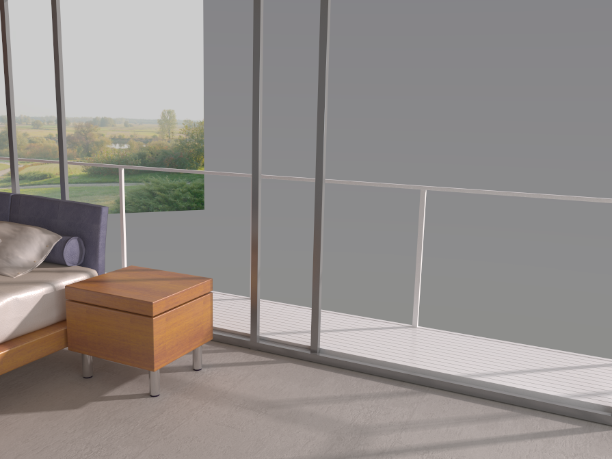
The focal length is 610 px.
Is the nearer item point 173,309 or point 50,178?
point 173,309

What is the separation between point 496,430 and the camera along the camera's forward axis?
121 inches

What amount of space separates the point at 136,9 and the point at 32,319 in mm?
21752

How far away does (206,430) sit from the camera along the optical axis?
2.98 meters

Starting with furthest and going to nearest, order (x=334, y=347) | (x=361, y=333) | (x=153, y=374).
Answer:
(x=361, y=333), (x=334, y=347), (x=153, y=374)

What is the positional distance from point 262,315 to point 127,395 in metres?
1.38

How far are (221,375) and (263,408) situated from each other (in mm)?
478

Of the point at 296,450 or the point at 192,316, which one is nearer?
the point at 296,450

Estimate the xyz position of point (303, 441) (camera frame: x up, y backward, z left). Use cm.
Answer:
(-102, -291, 1)

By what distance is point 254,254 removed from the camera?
3905mm

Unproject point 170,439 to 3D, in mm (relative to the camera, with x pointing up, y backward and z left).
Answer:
(-1005, -2883, 649)

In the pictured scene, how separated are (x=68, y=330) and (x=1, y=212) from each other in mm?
1319

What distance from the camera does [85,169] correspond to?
22.8 metres

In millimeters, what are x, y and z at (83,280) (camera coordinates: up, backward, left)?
(-300, -3504, 1302)

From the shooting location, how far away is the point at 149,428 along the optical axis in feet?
9.77

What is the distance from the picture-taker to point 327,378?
362cm

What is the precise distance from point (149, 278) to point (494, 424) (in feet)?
6.83

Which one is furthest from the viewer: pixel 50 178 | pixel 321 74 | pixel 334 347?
pixel 50 178

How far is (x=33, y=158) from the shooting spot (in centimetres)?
2197

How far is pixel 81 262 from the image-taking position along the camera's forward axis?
3.88 metres

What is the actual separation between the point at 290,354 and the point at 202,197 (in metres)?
21.6

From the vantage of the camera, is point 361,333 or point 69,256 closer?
point 69,256

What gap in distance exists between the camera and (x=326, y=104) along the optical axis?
3.60 metres
